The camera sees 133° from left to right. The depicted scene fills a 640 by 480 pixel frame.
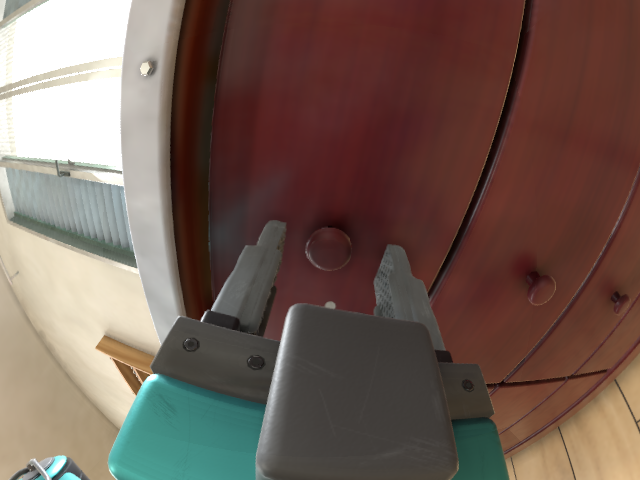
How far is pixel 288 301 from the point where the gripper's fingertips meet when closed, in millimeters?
67

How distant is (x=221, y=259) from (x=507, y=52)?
0.228 meters

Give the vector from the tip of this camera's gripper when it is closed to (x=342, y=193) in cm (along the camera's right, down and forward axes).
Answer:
(0.6, -3.5, 0.0)

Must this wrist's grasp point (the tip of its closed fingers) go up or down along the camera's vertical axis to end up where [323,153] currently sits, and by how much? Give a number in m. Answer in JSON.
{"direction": "up", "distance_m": 0.055}

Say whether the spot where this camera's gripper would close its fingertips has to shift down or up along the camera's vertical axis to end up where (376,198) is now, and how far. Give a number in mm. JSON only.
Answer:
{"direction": "up", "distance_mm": 32}

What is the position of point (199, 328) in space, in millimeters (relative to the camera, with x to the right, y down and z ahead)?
(-33, 24, 68)

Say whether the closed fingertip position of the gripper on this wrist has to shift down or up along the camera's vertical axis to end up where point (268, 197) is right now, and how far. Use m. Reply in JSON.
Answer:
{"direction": "up", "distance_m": 0.033}

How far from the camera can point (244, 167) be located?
6.04 inches

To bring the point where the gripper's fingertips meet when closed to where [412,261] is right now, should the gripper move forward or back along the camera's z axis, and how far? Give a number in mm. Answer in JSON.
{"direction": "forward", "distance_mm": 20}

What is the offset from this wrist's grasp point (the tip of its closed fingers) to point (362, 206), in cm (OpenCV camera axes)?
(1.8, -2.8, 0.3)

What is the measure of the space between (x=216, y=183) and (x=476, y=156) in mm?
157

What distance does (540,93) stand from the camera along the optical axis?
11.2cm

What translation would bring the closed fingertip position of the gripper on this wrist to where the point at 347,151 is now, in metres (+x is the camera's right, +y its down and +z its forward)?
(0.008, -0.056, -0.013)

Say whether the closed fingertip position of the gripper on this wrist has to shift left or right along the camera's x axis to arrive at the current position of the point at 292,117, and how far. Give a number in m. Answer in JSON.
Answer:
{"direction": "left", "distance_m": 0.022}

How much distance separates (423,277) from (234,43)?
18.9cm

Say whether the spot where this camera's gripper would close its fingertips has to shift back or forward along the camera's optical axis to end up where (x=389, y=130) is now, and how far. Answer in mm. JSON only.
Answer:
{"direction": "back", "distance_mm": 21}

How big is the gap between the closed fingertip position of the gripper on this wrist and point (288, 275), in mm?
47

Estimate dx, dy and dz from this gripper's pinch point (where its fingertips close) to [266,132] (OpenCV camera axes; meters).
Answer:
(-0.037, -0.067, -0.015)

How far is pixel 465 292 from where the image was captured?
18.9cm

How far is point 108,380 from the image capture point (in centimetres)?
144.4
